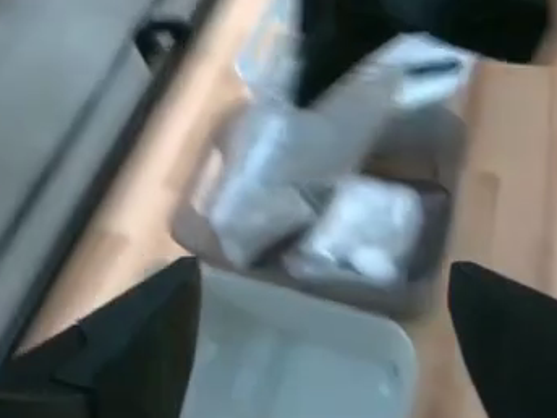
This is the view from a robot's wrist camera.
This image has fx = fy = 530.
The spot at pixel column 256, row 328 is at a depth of 40.5 cm.
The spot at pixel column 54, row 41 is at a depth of 244.4 cm.
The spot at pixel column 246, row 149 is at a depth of 41.1 cm.
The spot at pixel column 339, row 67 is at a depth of 25.8 cm.
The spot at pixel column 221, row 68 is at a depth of 59.0 cm.
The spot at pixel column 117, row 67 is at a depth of 220.5 cm.
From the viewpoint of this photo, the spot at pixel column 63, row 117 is 211.3 cm away.
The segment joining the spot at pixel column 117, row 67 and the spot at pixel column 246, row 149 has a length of 199.1 cm.
